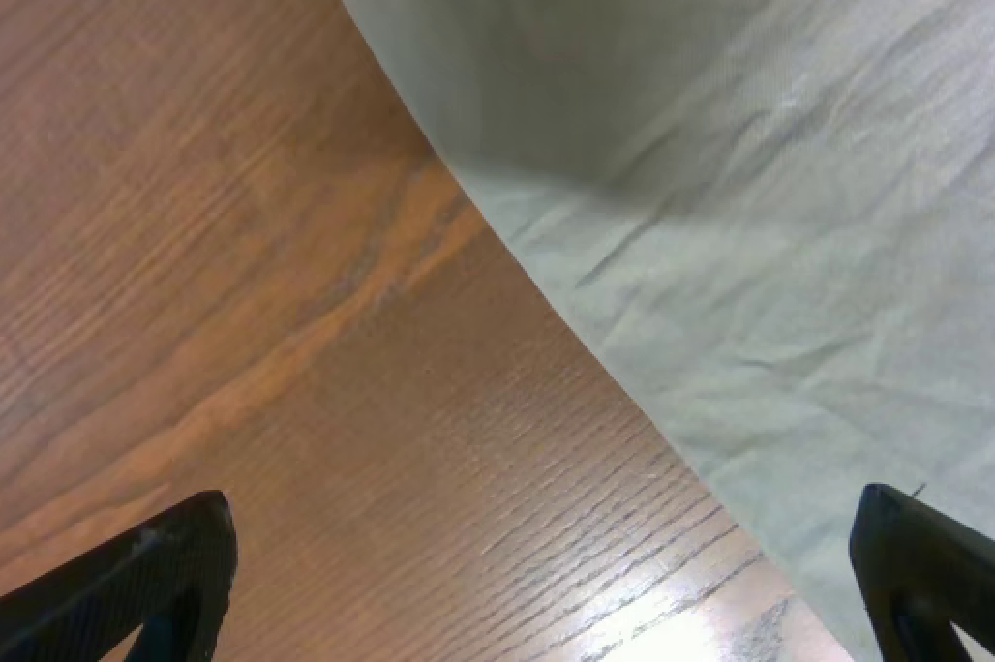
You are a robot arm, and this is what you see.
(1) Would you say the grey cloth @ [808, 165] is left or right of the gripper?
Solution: Right.
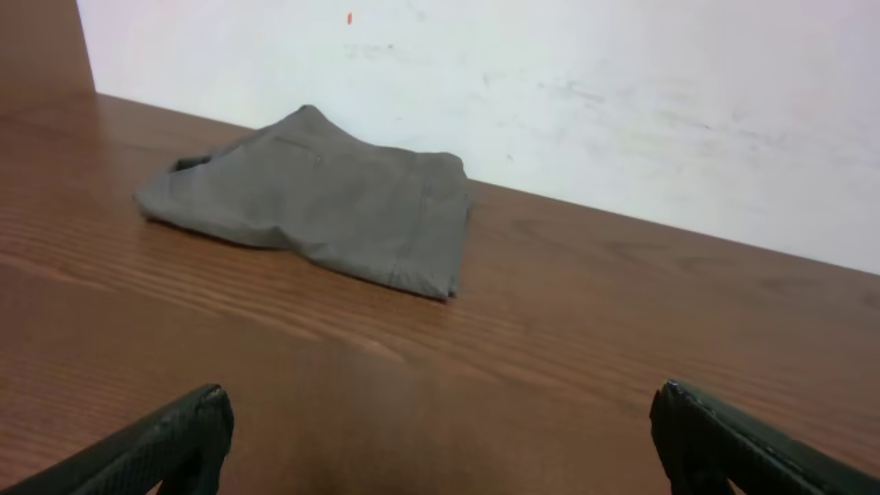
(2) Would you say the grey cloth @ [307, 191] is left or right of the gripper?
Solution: Left.
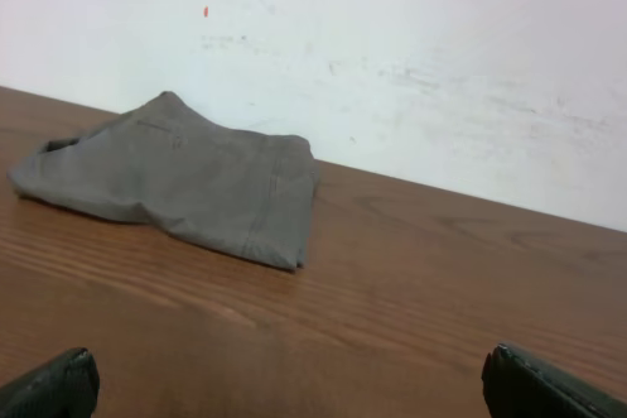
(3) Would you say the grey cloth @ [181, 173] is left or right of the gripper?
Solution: Left.
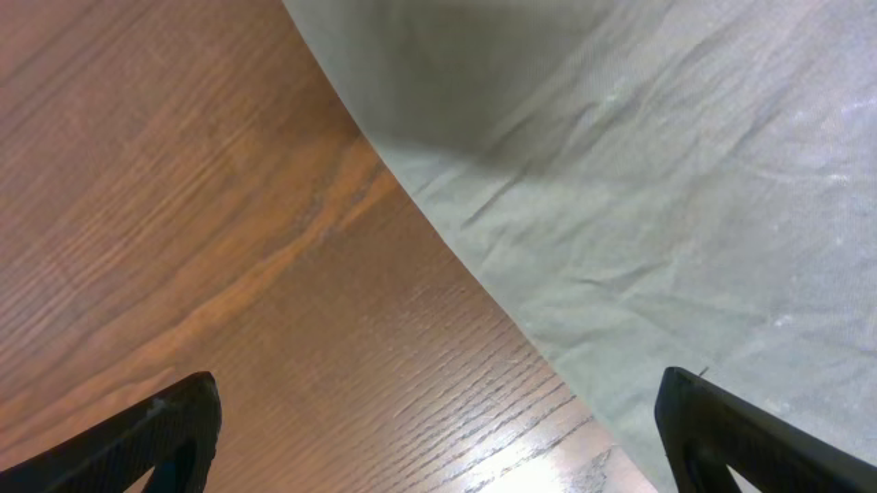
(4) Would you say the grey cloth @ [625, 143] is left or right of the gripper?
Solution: Right.
